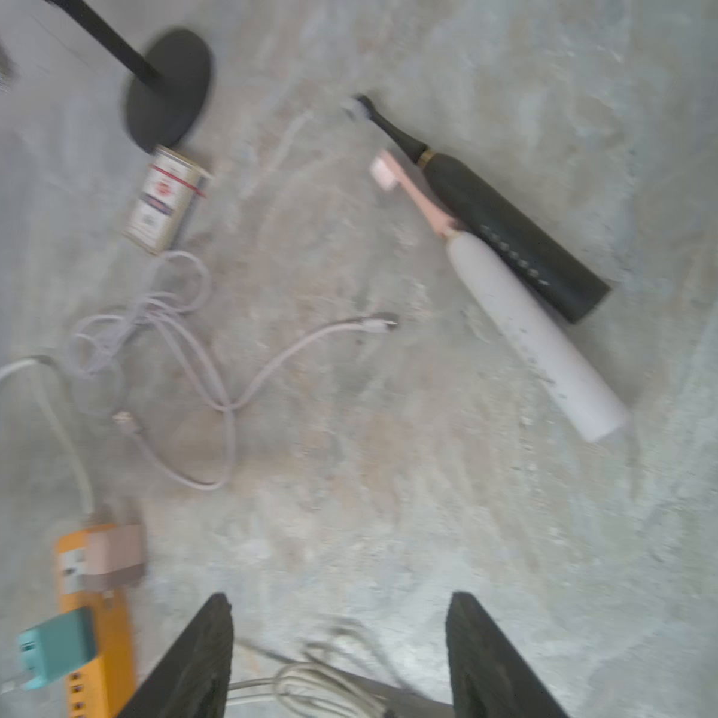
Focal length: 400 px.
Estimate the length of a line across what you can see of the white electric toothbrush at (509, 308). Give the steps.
Real size ≈ 22.5 cm
Edges: (380, 153), (612, 431)
Size in pixels = √((612 − 380)² + (431 − 153)²) = 362 px
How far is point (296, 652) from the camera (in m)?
0.294
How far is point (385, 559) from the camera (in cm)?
27.1
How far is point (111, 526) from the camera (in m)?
0.383
